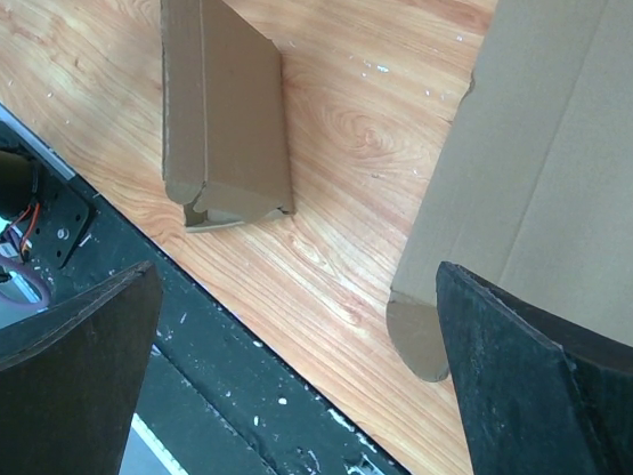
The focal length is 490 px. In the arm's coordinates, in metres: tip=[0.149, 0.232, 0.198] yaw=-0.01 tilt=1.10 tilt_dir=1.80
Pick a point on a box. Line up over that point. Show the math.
Box: at (606, 196)
Spot straight below the gripper: (418, 288)
Error right in the picture ≈ 0.108 m
Error up in the picture ≈ 0.048 m
Picture right, in the arm's axes = (cos(yaw), sin(yaw)) = (cos(-0.01), sin(-0.01)) = (1.000, -0.010)
Picture up, in the arm's axes = (-sin(yaw), cos(yaw)) = (0.010, 1.000)
Move = error right * picture right + error up * picture up = 0.108 * (1.000, -0.010) + 0.048 * (0.010, 1.000) = (0.108, 0.047) m
Target = tip + move = (0.149, 0.232) + (0.108, 0.047) = (0.257, 0.279) m
Distance to move = sqrt(0.108^2 + 0.047^2) = 0.118 m
Lined up already (within 0.02 m)? 0.118 >= 0.02, so no
